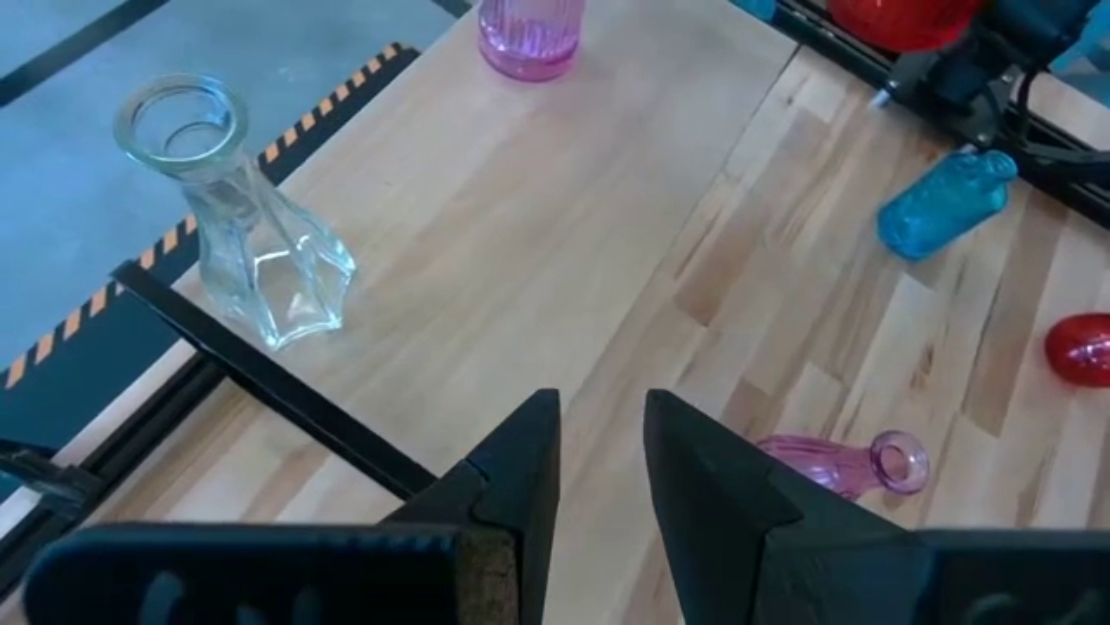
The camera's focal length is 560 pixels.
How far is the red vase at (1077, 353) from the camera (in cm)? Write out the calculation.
Physical span ~ 6.2 cm
Opposite edges: (1077, 316), (1077, 384)
Span in pixels = 384 - 316 = 68 px
Depth = focal length * physical span / span in pixels = 560 * 6.2 / 68 = 51.1 cm
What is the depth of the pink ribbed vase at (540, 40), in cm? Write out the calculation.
Physical span ~ 6.2 cm
Opposite edges: (479, 40), (578, 40)
Span in pixels = 578 - 479 = 99 px
Depth = focal length * physical span / span in pixels = 560 * 6.2 / 99 = 35.1 cm
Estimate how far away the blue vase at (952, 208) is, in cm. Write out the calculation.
Physical span ~ 6.1 cm
Opposite edges: (930, 173), (967, 231)
Span in pixels = sqrt((967 - 930)**2 + (231 - 173)**2) = 69 px
Depth = focal length * physical span / span in pixels = 560 * 6.1 / 69 = 49.5 cm
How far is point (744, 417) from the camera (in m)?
0.456
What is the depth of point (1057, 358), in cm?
51.4
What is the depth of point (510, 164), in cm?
33.3
